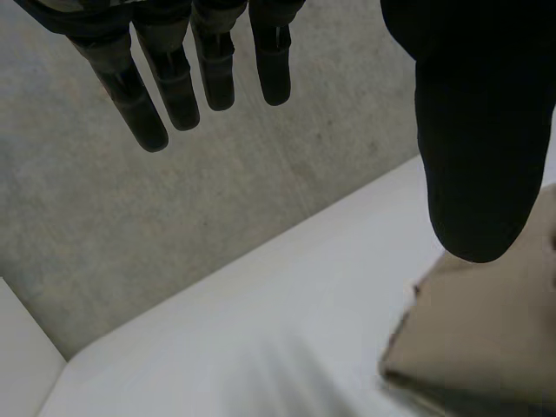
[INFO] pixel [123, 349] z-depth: 57 centimeters.
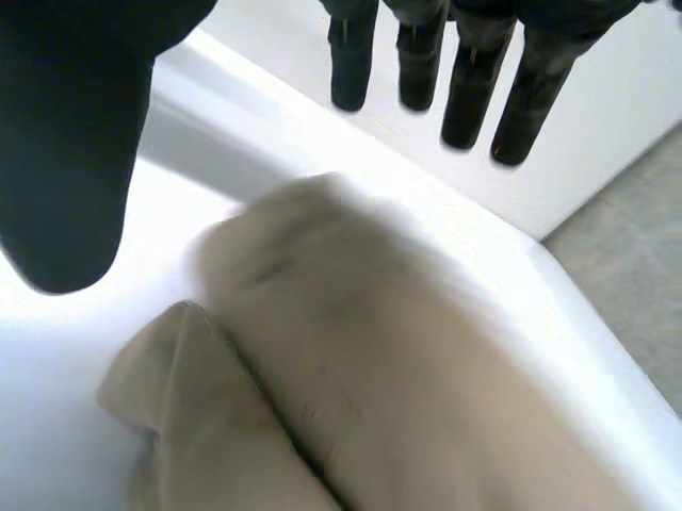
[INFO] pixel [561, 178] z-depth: 76 centimeters.
